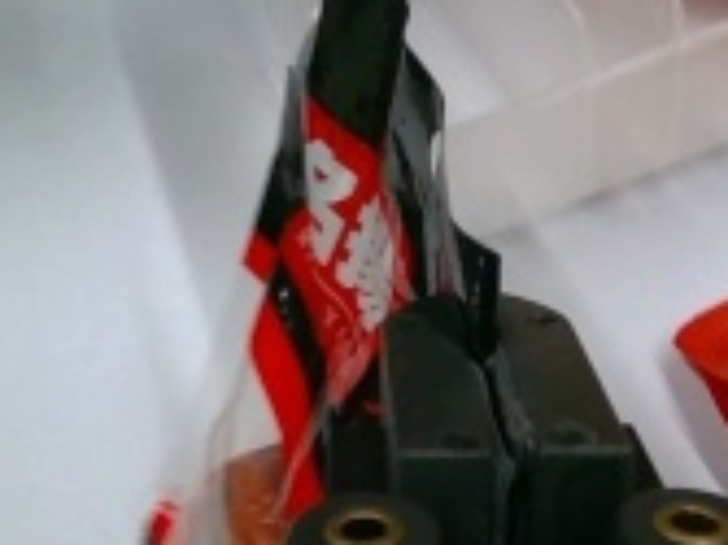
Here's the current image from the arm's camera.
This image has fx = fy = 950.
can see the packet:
yes
